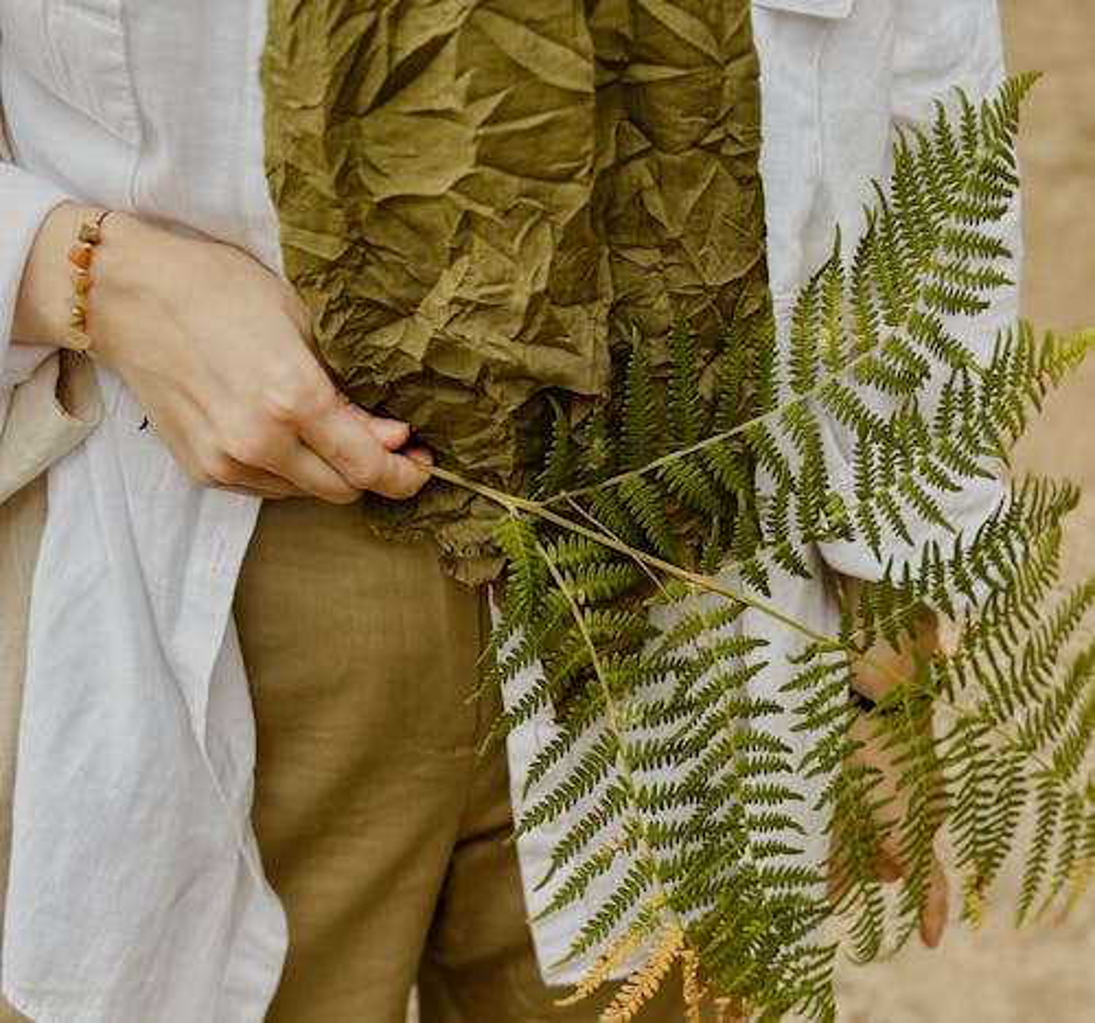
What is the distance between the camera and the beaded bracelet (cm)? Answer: Somewhere near 106.8 centimetres.
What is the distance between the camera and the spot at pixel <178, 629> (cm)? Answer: Somewhere near 114.4 centimetres.
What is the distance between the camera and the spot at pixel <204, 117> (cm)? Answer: Somewhere near 106.3 centimetres.
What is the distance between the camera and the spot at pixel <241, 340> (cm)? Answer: Somewhere near 104.9 centimetres.
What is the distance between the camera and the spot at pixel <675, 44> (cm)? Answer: Somewhere near 100.4 centimetres.
